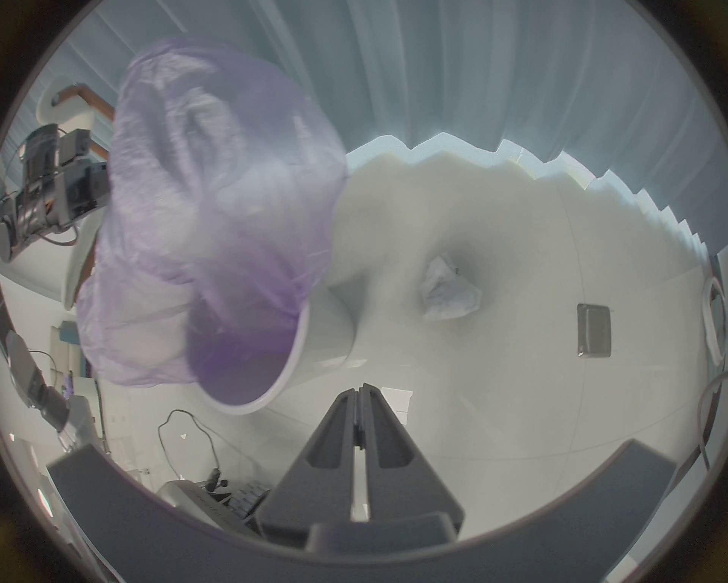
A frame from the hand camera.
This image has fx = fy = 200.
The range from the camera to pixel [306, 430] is 38 centimetres.
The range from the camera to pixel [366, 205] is 50 centimetres.
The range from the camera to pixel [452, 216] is 43 centimetres.
